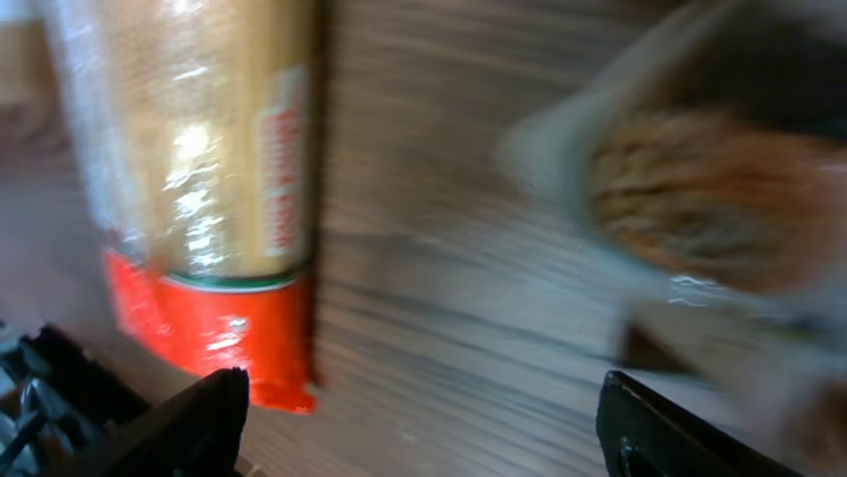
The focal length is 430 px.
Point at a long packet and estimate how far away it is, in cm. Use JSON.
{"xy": [199, 172], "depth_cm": 10.8}
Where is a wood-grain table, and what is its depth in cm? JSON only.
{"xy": [437, 265], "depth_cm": 12.0}
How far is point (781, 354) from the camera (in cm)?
8.6
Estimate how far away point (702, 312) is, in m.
0.090
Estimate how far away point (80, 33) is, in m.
0.099
